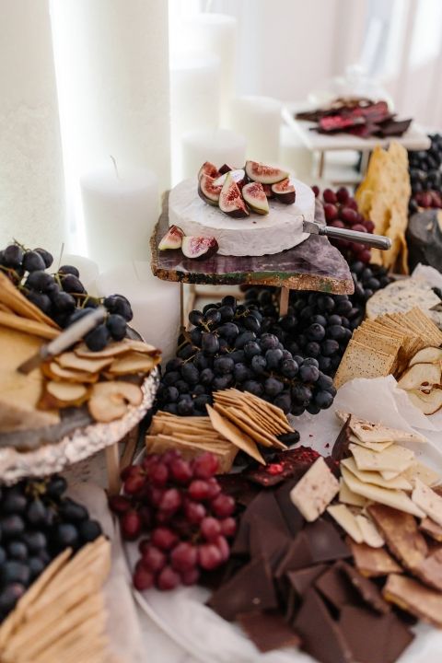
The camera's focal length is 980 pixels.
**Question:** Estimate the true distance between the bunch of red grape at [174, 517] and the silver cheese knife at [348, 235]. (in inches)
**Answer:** The distance is about 15.6 in.

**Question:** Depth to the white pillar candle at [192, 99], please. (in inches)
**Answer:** Maybe 52.1 in.

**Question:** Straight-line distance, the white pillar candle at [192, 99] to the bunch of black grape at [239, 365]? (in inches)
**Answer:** roughly 18.1 in

